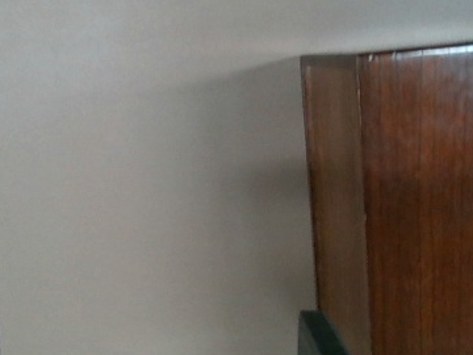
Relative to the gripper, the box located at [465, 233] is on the right.
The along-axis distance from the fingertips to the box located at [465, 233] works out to 188 mm.
